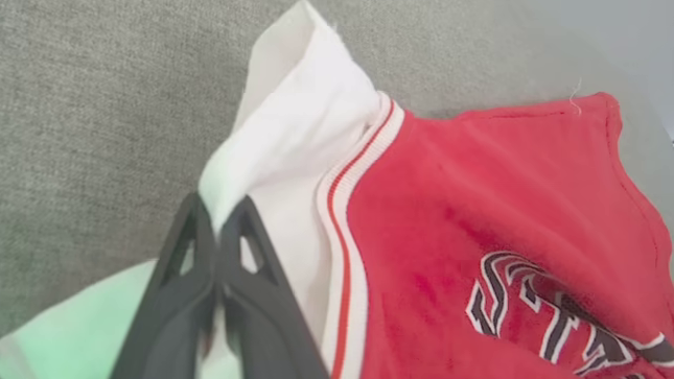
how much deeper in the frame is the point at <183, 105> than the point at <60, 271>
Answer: 1.5 inches
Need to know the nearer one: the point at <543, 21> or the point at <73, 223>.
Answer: the point at <73, 223>
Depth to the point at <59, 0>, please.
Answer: 5.7 inches
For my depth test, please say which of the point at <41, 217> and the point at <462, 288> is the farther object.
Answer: the point at <462, 288>
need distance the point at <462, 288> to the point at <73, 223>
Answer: 6.1 inches
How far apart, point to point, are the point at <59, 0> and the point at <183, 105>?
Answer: 2.1 inches
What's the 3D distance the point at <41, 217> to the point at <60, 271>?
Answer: 0.6 inches
